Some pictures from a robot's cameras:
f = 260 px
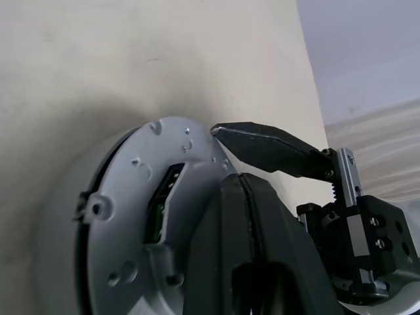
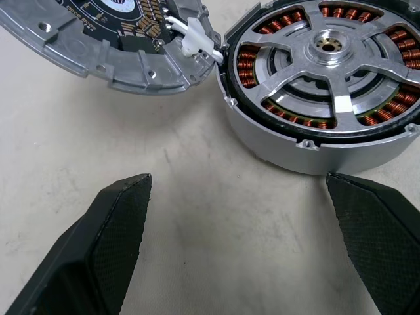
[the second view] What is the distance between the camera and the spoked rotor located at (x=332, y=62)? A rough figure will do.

Approximately 3 in

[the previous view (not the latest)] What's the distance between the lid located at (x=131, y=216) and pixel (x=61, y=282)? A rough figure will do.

Approximately 1 in

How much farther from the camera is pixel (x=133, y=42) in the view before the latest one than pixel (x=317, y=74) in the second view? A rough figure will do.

2 in

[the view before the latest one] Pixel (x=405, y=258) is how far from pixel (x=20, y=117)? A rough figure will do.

Approximately 7 in

